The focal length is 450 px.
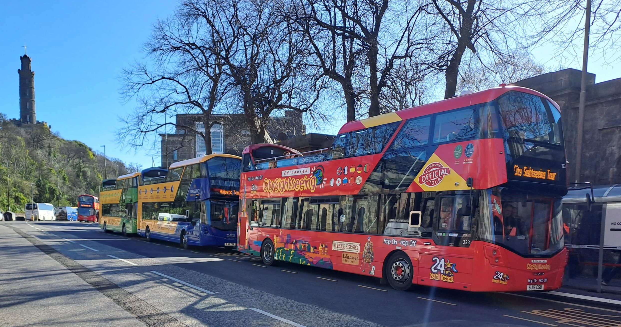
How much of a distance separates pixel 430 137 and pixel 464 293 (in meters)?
3.78

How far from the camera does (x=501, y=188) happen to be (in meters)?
8.55

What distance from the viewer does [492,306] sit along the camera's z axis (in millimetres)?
8645

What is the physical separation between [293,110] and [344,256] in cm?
1189

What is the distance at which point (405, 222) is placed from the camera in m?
10.2

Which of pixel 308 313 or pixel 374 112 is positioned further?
pixel 374 112

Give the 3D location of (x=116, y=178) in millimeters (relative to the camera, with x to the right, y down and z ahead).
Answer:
(-14676, 1164, 34288)

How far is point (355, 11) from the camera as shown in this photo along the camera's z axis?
55.5 feet

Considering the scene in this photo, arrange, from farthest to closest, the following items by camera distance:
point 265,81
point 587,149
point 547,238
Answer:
point 265,81
point 587,149
point 547,238

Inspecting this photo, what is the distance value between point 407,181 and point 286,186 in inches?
213

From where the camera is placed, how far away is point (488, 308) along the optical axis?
27.5ft

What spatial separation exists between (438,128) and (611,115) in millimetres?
7908

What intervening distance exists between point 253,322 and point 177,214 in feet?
54.7

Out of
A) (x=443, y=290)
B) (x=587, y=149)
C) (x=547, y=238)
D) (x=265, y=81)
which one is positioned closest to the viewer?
(x=547, y=238)

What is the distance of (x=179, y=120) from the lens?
139 feet

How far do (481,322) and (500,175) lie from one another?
2796 millimetres

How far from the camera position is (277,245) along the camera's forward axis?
49.0 feet

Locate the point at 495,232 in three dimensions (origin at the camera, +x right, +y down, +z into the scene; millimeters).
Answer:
(3457, 1289, 8455)

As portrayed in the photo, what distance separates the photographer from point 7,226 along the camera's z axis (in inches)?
1483

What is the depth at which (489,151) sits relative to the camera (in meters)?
8.61

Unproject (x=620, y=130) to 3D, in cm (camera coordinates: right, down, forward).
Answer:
(956, -101, 1394)

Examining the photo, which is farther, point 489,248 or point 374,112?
point 374,112

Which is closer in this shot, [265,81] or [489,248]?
[489,248]
